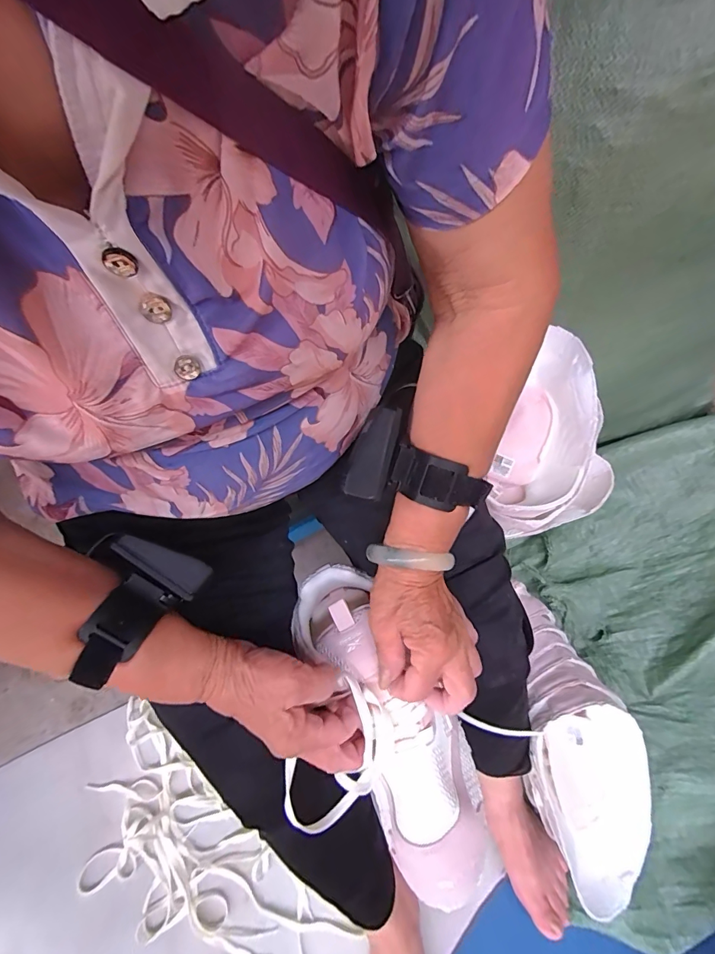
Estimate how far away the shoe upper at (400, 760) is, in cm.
35.7
